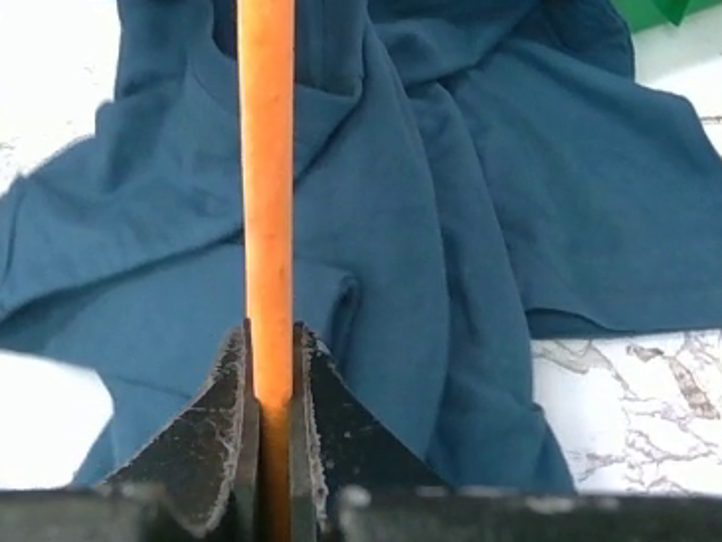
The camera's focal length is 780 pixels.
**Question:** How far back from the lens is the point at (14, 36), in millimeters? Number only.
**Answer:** 385

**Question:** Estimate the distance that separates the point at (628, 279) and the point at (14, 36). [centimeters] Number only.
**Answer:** 32.1

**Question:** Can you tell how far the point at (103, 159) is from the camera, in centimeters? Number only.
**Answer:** 28.9

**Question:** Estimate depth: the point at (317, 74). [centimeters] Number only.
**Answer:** 26.0

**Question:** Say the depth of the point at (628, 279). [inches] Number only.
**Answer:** 12.8

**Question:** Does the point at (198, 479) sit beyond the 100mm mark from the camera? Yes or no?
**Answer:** No.

